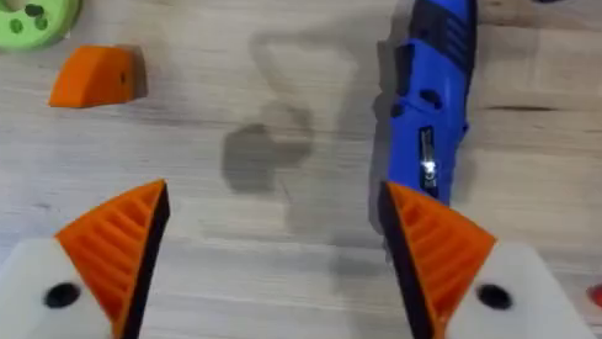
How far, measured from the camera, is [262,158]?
1.176 feet

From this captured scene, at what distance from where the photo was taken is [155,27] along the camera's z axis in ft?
1.104

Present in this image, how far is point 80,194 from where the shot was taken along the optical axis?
36.3cm

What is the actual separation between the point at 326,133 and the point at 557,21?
0.605 feet

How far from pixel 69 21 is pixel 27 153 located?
0.113 m

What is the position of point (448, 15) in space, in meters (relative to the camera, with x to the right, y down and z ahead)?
(0.096, -0.101, 0.303)

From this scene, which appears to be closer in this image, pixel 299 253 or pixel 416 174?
pixel 416 174

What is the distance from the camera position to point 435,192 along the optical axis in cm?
32.0

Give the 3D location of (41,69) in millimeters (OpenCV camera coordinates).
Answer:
(-204, -78, 341)

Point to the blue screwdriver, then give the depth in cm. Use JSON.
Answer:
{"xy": [438, 83], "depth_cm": 31.0}

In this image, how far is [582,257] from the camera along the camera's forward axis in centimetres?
37.9

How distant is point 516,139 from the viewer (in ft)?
1.175

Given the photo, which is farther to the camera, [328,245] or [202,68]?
[328,245]

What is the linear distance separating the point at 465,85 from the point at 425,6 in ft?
0.196

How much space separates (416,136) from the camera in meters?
0.315

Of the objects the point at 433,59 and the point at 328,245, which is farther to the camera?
the point at 328,245

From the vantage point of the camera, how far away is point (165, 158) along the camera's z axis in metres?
0.357

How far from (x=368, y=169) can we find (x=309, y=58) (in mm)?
98
